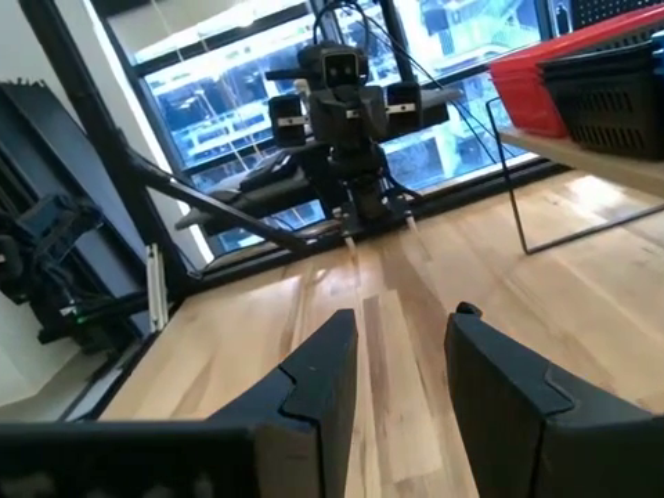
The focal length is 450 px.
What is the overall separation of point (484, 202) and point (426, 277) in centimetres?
23.8

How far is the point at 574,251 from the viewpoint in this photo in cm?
48.0

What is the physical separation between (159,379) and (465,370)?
52.4 centimetres

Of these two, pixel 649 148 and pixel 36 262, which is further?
pixel 36 262

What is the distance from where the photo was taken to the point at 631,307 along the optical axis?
0.367 m

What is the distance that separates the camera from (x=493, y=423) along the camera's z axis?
75 millimetres

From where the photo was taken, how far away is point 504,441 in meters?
0.071

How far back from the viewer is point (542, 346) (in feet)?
1.187

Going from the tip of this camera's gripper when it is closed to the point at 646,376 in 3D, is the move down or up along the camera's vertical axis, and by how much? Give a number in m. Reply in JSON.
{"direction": "down", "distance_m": 0.071}

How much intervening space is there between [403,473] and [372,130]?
37.9cm

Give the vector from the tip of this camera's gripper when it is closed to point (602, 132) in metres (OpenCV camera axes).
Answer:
(0.158, -0.095, 0.170)

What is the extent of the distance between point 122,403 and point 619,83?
0.554 meters

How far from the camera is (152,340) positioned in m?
0.665

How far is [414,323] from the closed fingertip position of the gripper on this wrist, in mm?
364

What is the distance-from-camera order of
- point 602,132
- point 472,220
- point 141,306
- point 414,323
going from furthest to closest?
point 141,306 > point 472,220 > point 414,323 > point 602,132

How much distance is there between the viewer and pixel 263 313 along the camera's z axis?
610 mm

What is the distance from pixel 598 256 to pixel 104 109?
70.0 cm

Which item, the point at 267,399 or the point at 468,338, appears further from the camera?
the point at 468,338

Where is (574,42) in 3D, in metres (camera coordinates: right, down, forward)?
(0.194, -0.166, 0.346)

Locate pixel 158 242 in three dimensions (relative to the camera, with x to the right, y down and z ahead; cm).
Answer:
(-28.7, -1.0, 76.2)

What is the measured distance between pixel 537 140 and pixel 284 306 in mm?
375

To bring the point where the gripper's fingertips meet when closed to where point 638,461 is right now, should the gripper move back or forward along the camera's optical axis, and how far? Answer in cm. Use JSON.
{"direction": "back", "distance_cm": 6.7}

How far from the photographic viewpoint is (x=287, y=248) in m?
0.770

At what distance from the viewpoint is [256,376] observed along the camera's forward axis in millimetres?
472

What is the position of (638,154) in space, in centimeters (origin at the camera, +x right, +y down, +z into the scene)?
(18.2, -5.6, 25.4)

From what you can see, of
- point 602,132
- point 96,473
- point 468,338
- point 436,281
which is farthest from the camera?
point 436,281

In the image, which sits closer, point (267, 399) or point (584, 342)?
point (267, 399)
